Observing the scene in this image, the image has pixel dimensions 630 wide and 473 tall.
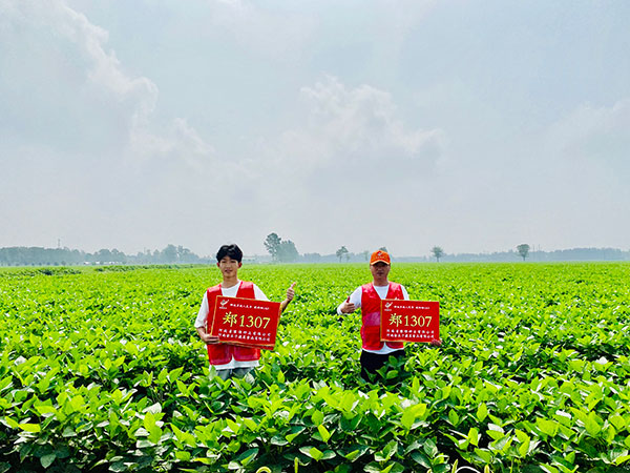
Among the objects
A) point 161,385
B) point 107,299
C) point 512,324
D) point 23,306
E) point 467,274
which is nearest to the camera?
point 161,385

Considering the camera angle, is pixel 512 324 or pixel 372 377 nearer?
pixel 372 377

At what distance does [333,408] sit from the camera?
204 centimetres

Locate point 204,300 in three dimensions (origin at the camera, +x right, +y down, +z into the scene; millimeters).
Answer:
(-1030, 590, 3453)

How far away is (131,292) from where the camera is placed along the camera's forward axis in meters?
11.2

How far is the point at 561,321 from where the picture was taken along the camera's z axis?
5305 mm

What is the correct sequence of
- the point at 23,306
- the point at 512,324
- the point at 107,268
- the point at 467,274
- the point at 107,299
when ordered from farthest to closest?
the point at 107,268 → the point at 467,274 → the point at 107,299 → the point at 23,306 → the point at 512,324

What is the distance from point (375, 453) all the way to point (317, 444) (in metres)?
0.34

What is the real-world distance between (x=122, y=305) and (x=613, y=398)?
847cm

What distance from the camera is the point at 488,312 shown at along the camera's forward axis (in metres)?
6.20

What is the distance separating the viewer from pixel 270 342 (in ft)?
9.91

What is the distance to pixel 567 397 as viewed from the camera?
238 cm

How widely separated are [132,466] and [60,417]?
0.49m

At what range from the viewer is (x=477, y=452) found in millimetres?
1729

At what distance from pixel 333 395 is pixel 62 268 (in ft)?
166

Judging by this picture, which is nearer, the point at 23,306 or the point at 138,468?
the point at 138,468

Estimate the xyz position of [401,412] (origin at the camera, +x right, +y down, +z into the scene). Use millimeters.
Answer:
(464, 942, 1990)

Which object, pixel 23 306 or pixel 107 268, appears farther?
pixel 107 268

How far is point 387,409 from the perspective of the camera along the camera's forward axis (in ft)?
6.63

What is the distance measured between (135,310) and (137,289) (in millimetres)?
5422

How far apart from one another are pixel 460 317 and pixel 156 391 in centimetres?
470

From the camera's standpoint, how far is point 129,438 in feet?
6.59

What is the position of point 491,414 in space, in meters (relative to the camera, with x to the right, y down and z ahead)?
(1.06, 1.07, 2.23)
